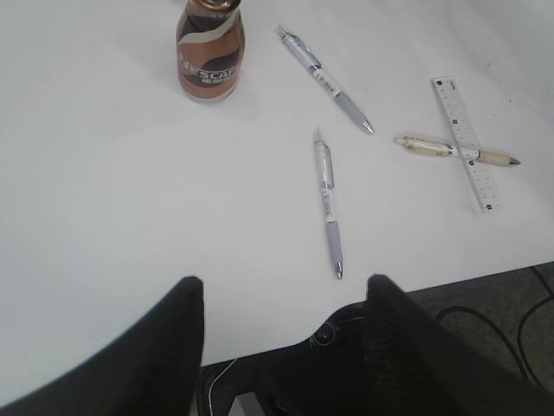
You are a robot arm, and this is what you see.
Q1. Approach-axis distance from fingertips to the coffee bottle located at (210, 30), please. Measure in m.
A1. The fingertips would draw level with the coffee bottle located at (210, 30) after a forward move of 0.236 m.

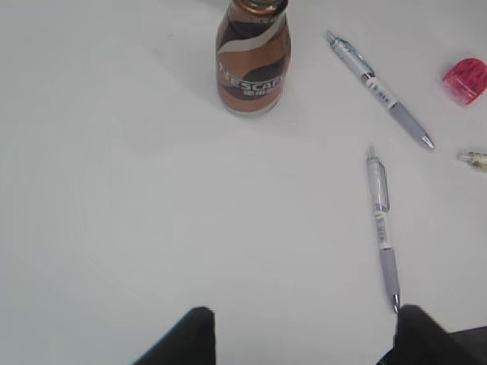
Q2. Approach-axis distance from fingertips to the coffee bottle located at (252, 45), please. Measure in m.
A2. The fingertips would draw level with the coffee bottle located at (252, 45) after a forward move of 0.243 m.

